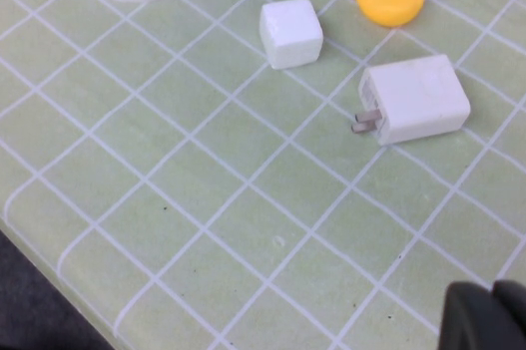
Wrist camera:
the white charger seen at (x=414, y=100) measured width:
0.06 meters
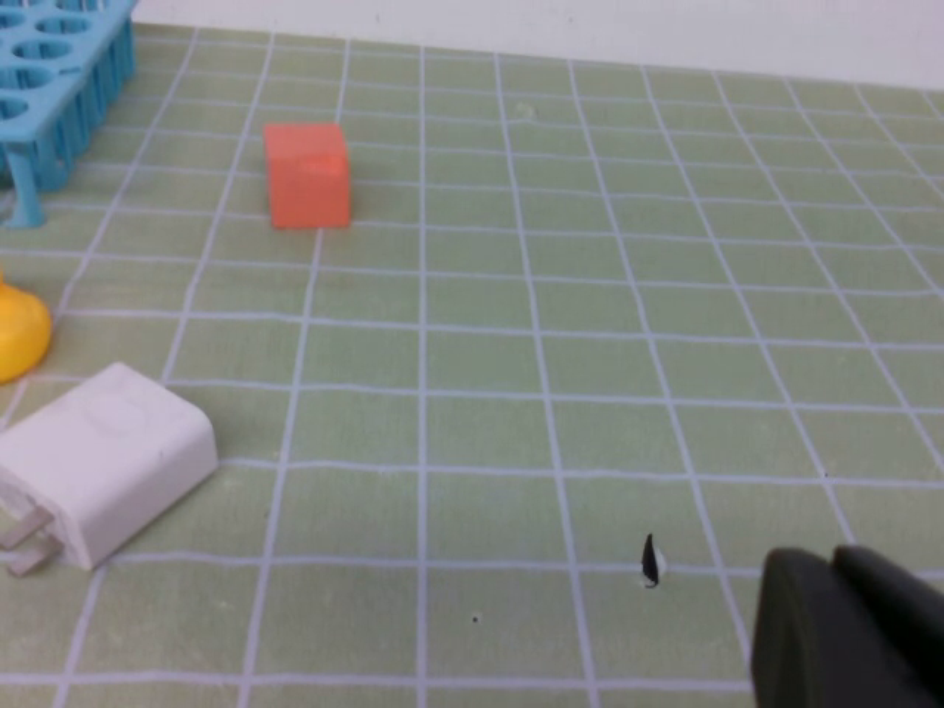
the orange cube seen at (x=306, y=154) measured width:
0.04 meters
